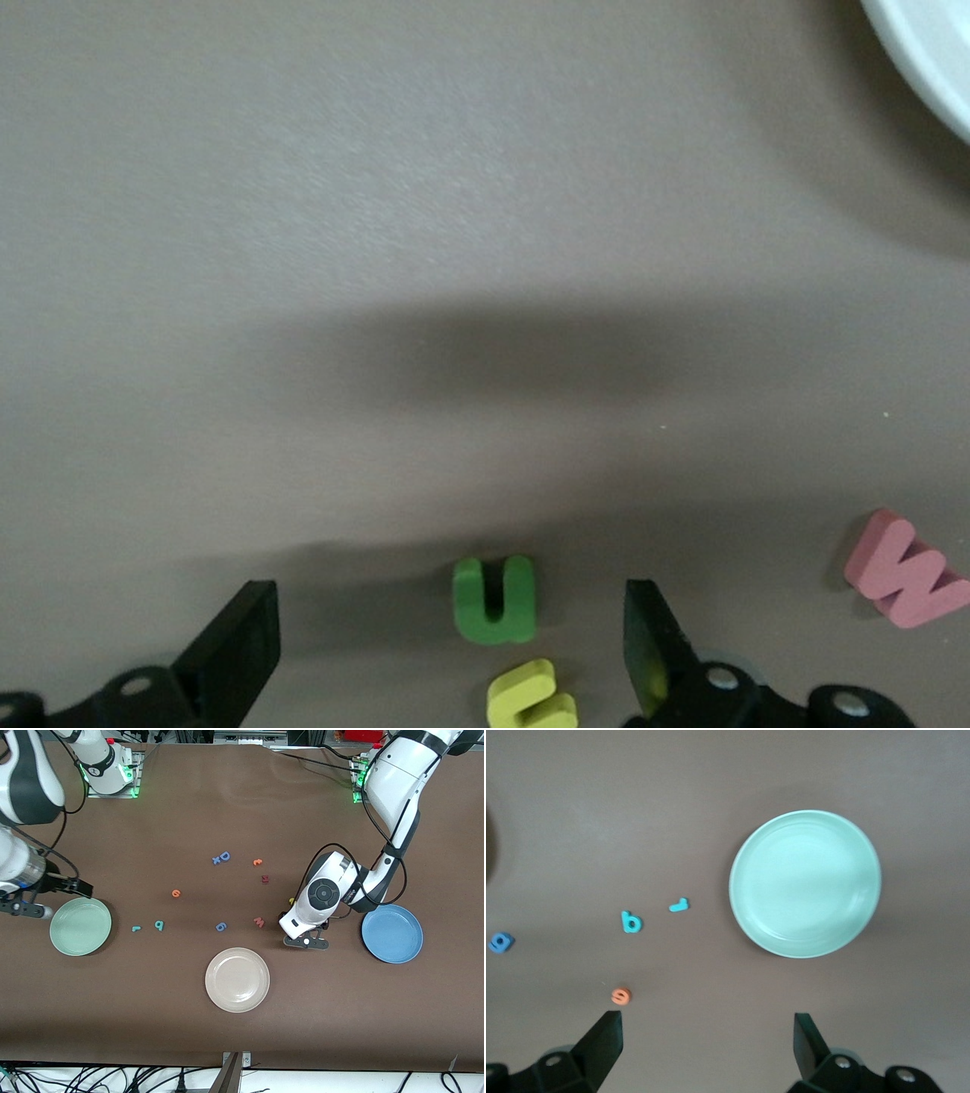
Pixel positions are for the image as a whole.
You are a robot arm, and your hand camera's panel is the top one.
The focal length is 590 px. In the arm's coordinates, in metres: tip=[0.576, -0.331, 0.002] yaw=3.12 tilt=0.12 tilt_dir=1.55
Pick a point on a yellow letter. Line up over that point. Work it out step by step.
Yellow letter: pixel (532, 697)
Where the gripper would land: (453, 585)
Error right in the picture: about 0.023 m
Error up in the picture: about -0.038 m
Picture right, in the arm's axes = (cos(yaw), sin(yaw)) = (cos(3.12), sin(3.12)) = (-1.000, 0.022)
Picture up, in the arm's axes = (-sin(yaw), cos(yaw)) = (-0.022, -1.000)
Move = error right * picture right + error up * picture up = 0.023 * (-1.000, 0.022) + (-0.038) * (-0.022, -1.000) = (-0.022, 0.039) m
Goal = tip + move = (0.576, -0.331) + (-0.022, 0.039) = (0.554, -0.292) m
Distance to move = sqrt((-0.022)^2 + 0.039^2) = 0.045 m
Lined up before moving (within 0.02 m)? 0.045 >= 0.02, so no
